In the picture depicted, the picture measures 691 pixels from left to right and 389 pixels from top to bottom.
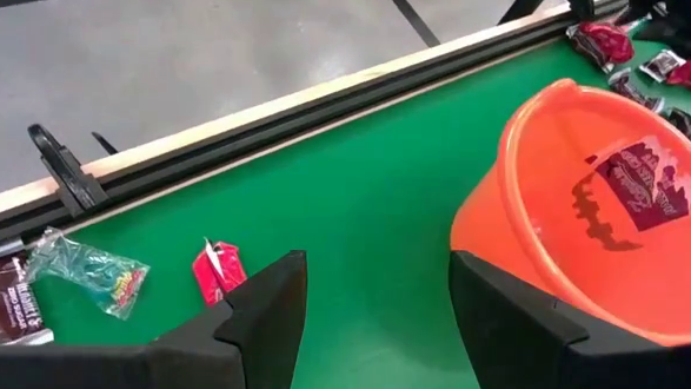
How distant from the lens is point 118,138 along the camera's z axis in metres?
1.199

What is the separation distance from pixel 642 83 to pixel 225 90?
120.5 cm

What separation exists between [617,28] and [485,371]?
0.580 m

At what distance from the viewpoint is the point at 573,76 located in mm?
464

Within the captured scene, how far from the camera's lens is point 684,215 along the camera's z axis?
0.256 m

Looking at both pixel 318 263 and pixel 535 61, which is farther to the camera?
pixel 535 61

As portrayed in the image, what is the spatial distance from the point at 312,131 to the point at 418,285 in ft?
0.540

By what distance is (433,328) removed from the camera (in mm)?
301

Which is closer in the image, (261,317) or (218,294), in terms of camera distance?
(261,317)

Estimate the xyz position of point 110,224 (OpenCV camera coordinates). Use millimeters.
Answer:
(-173, 22, 280)

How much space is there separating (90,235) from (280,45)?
136.0cm

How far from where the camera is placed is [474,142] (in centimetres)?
38.8

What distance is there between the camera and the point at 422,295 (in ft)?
1.018

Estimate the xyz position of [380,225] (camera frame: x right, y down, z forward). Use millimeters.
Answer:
(30, 27, 328)

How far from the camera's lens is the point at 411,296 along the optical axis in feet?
1.010

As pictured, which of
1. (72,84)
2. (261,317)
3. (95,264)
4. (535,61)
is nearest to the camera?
(261,317)

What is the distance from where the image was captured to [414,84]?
39.2 centimetres
